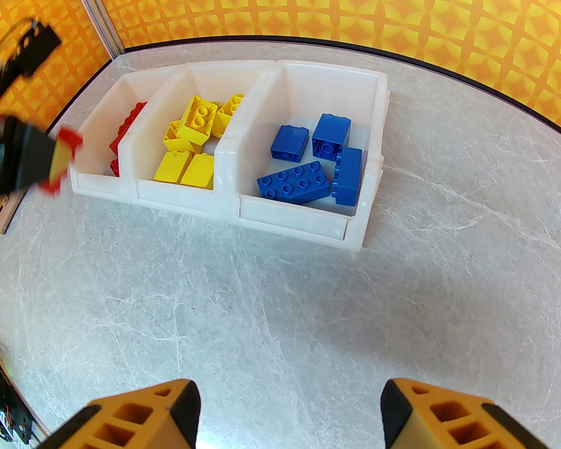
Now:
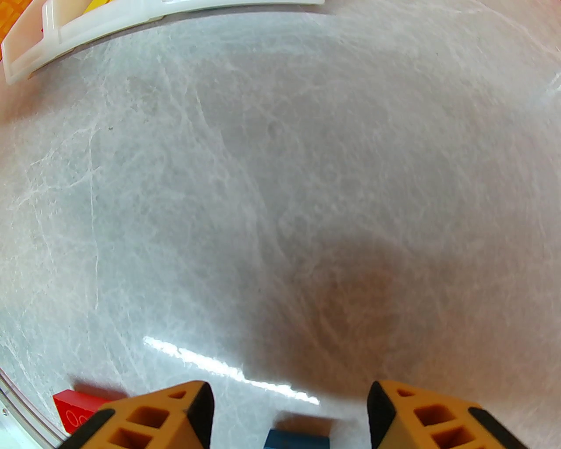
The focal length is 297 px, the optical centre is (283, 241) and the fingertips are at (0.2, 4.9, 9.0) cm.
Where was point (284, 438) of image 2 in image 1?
out of view
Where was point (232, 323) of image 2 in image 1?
out of view
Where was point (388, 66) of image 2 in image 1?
[394, 301]
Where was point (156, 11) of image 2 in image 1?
[232, 221]
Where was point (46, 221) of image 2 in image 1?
[130, 355]
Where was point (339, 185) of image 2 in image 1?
[347, 386]
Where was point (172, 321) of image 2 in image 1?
[236, 444]
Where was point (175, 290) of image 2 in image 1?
[241, 429]
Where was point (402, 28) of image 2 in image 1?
[412, 260]
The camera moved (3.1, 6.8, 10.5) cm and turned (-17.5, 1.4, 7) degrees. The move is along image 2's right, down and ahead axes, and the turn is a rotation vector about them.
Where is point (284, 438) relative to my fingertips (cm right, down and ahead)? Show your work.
Same point in image 1: out of view, so can't triangulate
Estimated depth ≈ 12.5 cm
Right of the camera ≈ 0.1 cm
Down from the camera ≈ 10.1 cm
From the fingertips = (right, down, depth) − fingertips = (0.1, 10.1, 12.5) − (0.2, 4.9, 9.0) = (-0.1, 5.2, 3.5) cm
Between the fingers? no
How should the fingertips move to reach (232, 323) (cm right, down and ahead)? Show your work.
Same point in image 1: out of view, so can't triangulate
Estimated depth ≈ 14.1 cm
Right of the camera ≈ -2.5 cm
Down from the camera ≈ 4.1 cm
From the fingertips = (right, down, depth) − fingertips = (-2.5, 4.1, 14.1) − (0.2, 4.9, 9.0) = (-2.7, -0.8, 5.1) cm
Between the fingers? no
